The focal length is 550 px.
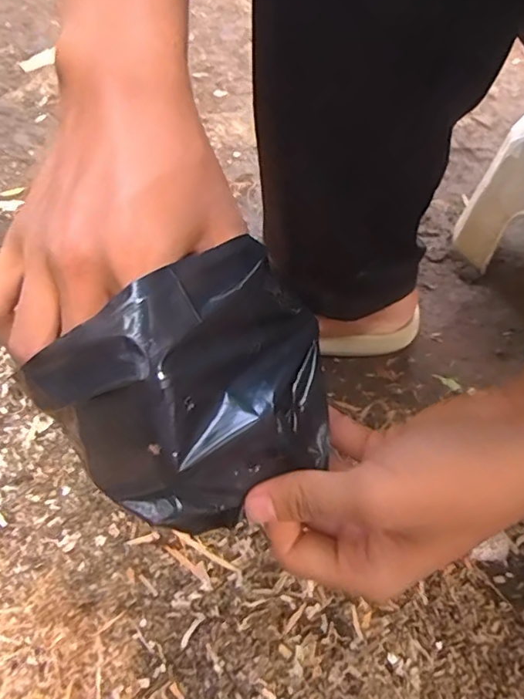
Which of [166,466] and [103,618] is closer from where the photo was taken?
[166,466]

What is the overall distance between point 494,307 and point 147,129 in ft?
1.43

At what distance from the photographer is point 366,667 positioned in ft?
1.05

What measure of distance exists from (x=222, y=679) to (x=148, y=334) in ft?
0.82

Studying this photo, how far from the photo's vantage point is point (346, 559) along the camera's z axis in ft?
0.76

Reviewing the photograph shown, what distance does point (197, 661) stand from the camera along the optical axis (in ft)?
1.13

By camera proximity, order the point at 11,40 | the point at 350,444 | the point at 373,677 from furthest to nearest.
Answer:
the point at 11,40
the point at 373,677
the point at 350,444

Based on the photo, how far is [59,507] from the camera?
0.43 m

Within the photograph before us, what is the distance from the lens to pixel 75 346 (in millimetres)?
212

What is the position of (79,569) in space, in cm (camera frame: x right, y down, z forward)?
(-13.0, 15.7, 38.7)

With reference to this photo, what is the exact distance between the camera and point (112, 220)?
210mm

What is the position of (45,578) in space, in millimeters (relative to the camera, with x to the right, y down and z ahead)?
(-159, 168, 399)

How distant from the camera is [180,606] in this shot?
0.38 metres

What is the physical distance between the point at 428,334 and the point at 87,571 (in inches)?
14.38

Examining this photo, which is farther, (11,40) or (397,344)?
(11,40)

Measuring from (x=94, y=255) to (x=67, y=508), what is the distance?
11.20 inches

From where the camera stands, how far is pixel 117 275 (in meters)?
0.20

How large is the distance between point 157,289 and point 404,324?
1.108ft

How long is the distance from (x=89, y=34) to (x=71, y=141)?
0.145 ft

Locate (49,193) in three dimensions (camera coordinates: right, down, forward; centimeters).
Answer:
(-8.8, -6.4, 22.8)

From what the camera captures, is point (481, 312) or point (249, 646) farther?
point (481, 312)

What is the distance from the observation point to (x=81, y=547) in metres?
0.39

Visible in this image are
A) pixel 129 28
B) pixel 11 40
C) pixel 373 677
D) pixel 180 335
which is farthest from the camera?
pixel 11 40
